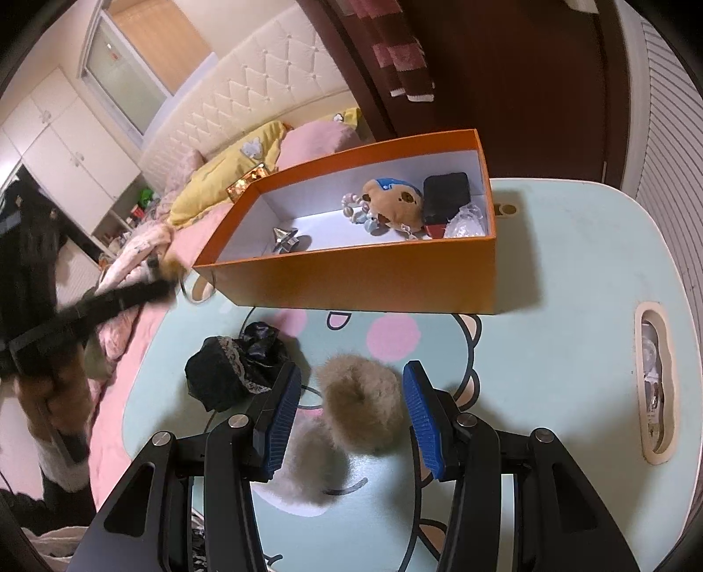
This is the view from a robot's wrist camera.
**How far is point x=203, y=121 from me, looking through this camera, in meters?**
About 0.911 meters

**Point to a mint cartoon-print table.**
x=571, y=352

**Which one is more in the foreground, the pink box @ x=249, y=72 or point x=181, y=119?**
The camera can't see the pink box from here.

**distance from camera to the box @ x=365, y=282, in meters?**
About 0.167 meters

